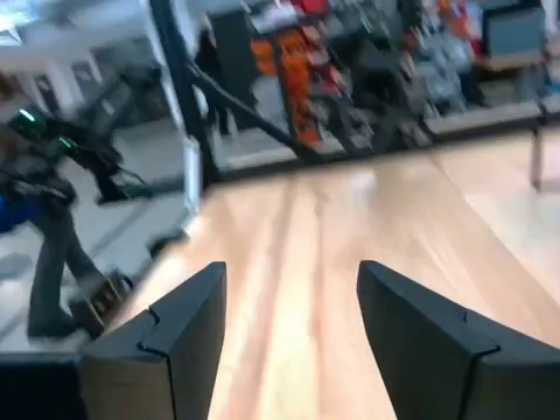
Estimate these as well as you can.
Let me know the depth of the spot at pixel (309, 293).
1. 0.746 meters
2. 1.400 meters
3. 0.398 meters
3
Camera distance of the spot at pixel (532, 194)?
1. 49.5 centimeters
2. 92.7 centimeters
1
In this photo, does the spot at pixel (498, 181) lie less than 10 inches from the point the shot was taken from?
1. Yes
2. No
2
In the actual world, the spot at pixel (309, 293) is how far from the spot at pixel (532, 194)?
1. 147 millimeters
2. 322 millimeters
2
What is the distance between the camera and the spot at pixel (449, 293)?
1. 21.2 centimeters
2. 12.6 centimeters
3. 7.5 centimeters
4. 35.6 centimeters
4
